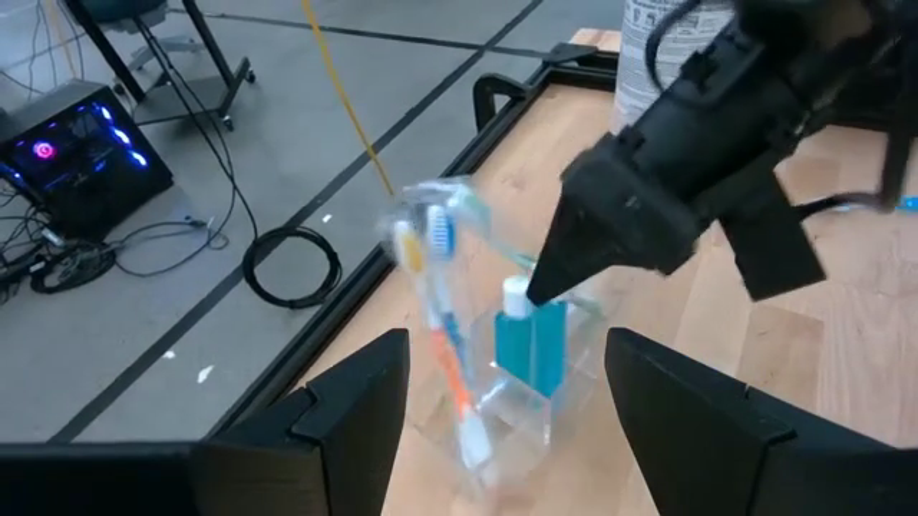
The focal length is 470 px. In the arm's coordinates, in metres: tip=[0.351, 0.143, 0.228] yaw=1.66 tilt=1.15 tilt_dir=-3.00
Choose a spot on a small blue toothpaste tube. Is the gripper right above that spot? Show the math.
Small blue toothpaste tube: at (531, 344)
Spot straight below the gripper: below the picture
Offset right in the picture ~ 0.013 m
Offset up in the picture ~ 0.104 m
Picture right, in the arm's axes = (cos(yaw), sin(yaw)) = (cos(1.66), sin(1.66)) = (-0.089, 0.996)
Picture up, in the arm's axes = (-sin(yaw), cos(yaw)) = (-0.996, -0.089)
Move = offset right * picture right + offset up * picture up = 0.013 * (-0.089, 0.996) + 0.104 * (-0.996, -0.089) = (-0.105, 0.004) m
Target = tip + move = (0.351, 0.143) + (-0.105, 0.004) = (0.246, 0.147) m
Distance to move = sqrt((-0.105)**2 + 0.004**2) = 0.105 m
Lined up (within 0.02 m)? 0.105 >= 0.02, so no
